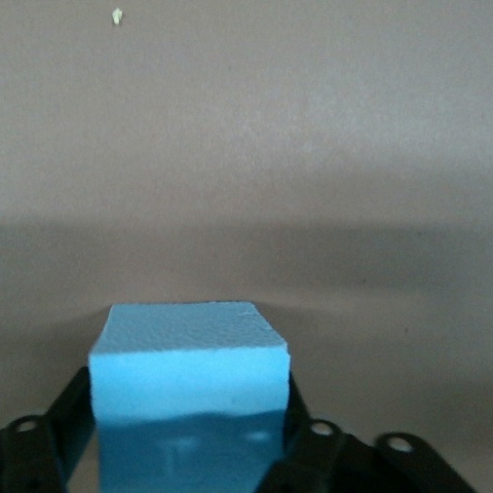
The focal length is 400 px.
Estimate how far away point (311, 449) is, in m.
0.103
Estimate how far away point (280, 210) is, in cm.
18.1
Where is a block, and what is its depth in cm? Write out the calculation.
Location: (190, 377)
Opposite edges: (91, 397), (288, 397)
Size in the image = 288 − 91 = 197 px
True size ≈ 6.1 cm
Depth = focal length × true size / size in the image = 400 × 6.1 / 197 = 12.4 cm
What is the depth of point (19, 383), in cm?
16.7
